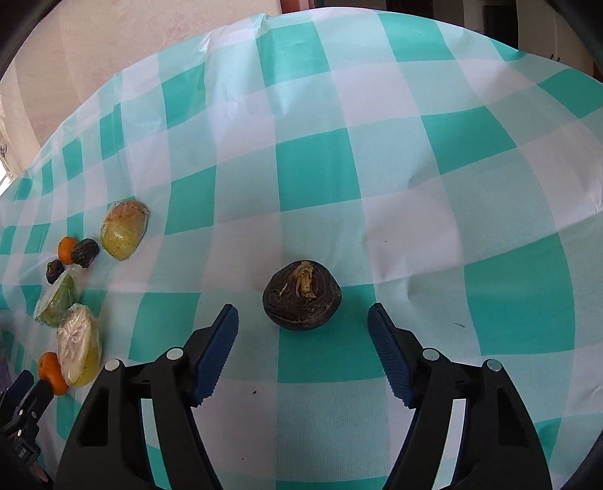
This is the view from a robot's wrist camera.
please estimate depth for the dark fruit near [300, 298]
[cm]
roughly 11.6 centimetres
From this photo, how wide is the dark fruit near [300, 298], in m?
roughly 0.040 metres
